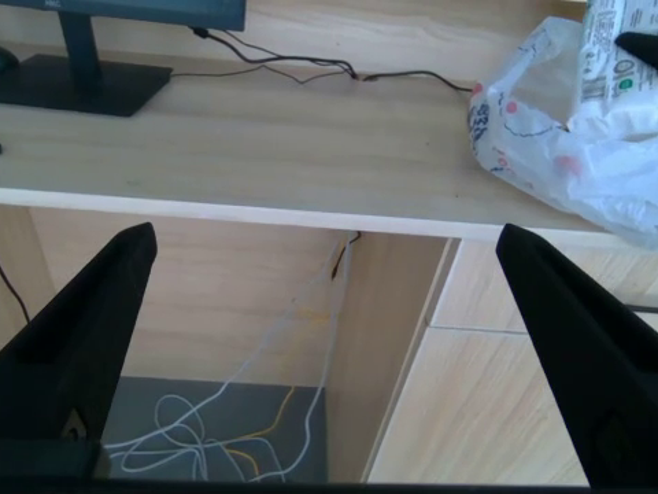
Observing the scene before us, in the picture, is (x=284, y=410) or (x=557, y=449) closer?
(x=557, y=449)

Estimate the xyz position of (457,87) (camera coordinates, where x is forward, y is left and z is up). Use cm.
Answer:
(83.2, -22.9, 28.3)

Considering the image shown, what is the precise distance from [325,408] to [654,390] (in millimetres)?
1314

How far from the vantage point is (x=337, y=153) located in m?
0.56

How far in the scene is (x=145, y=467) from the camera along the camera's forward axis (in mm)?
1145

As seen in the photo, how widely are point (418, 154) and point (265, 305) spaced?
71.8cm

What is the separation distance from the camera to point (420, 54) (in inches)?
32.64

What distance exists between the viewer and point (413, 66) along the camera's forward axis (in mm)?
841

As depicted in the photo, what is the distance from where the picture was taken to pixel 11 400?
0.226 feet

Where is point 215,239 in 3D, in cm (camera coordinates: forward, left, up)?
(104.1, 26.0, 1.5)

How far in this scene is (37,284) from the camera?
1.01 m

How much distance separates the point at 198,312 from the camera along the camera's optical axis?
1.20 m

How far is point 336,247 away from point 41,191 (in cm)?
72.3

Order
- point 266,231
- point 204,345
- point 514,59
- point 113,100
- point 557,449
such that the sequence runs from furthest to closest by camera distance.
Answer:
point 204,345 > point 266,231 > point 557,449 > point 113,100 > point 514,59

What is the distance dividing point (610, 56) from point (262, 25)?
53.9cm

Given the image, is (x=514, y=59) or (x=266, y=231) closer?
(x=514, y=59)

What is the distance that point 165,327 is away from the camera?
1.23m

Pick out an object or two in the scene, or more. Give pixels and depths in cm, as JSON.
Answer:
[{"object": "soft pack", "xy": [627, 69], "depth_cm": 43.9}, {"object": "bench", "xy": [202, 151], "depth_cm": 52.0}, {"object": "shopping bag", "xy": [601, 151], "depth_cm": 41.9}]
